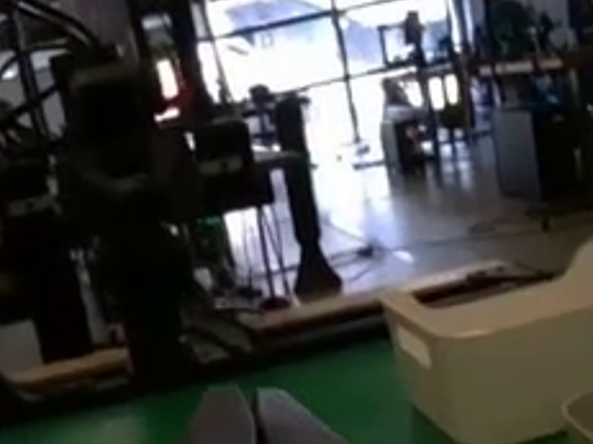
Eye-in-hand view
Operator: If I drew a straight line from pixel (345, 147) to pixel (442, 34), how long would it be? Give it in cm. Leave out the unit.
Robot: 89
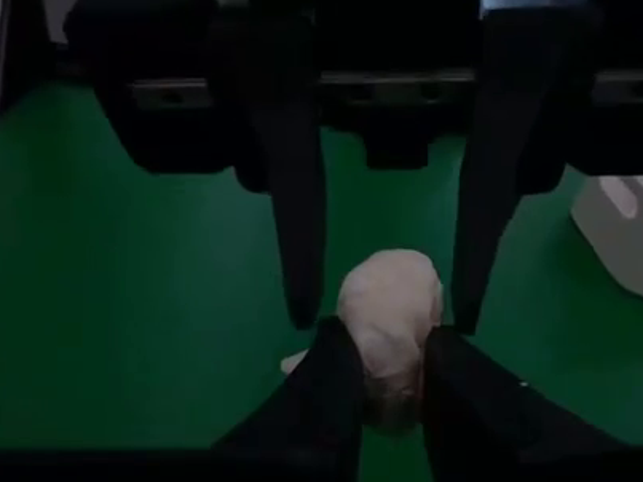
Operator: If I drew a straight line from pixel (243, 426) to pixel (557, 241), how long would it be? Give it in cm. Leave out the unit.
Robot: 45
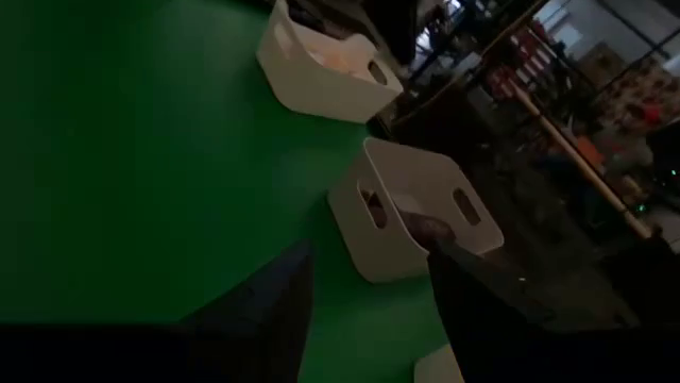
Operator: If I drew a straight line from pixel (599, 151) to pixel (113, 245), how long would it be? Give it in cm. Leave out the unit.
Robot: 319
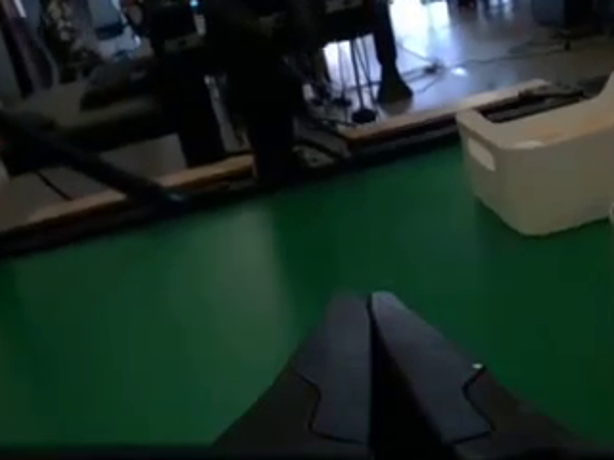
Operator: If I drew a straight line from pixel (482, 142) to pixel (536, 271), how long would it be? Give it in cm. Leave out the unit.
Robot: 12
